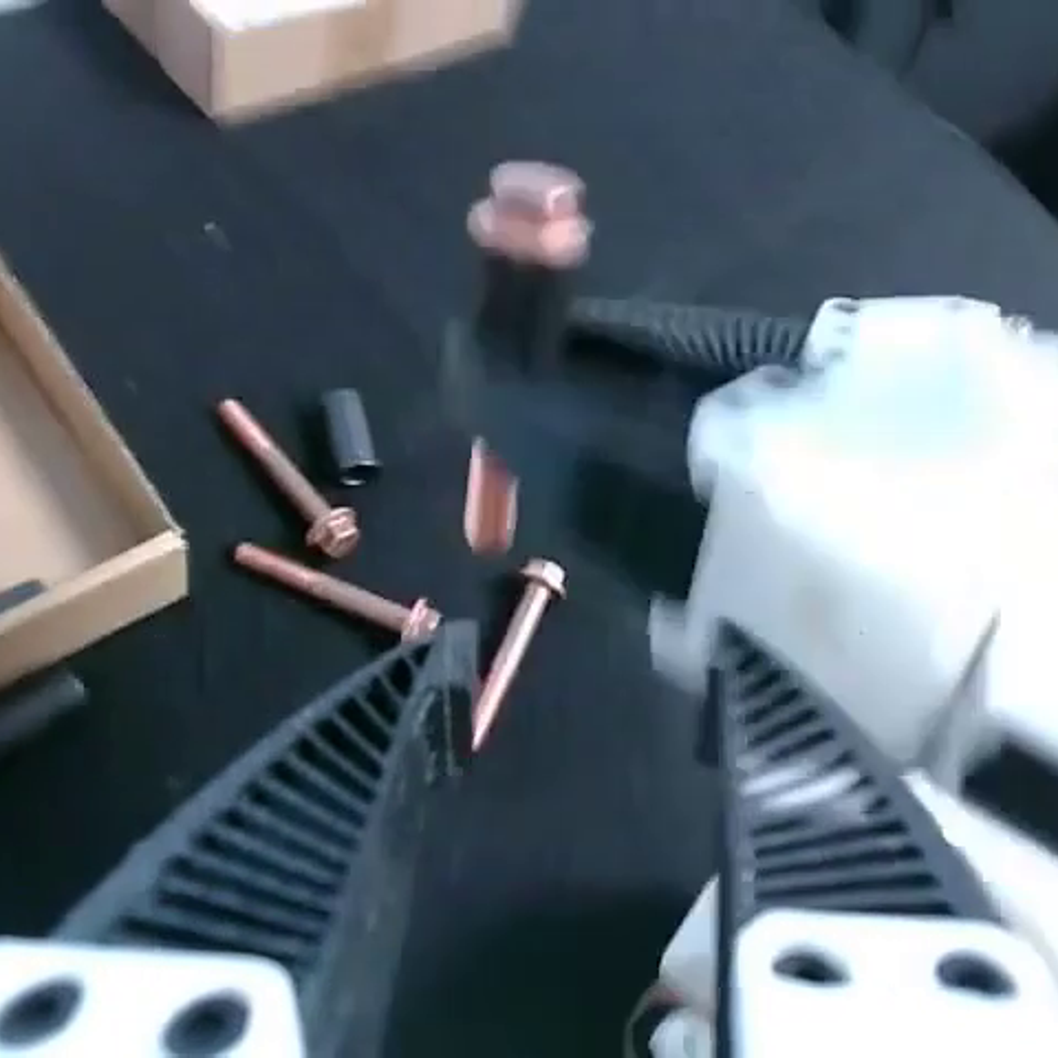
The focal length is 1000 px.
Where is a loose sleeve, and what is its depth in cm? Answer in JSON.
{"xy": [351, 433], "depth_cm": 40.7}
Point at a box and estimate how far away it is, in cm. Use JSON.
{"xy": [95, 578], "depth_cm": 32.4}
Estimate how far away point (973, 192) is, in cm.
66.5
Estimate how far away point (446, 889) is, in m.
0.327
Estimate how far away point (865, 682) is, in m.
0.176
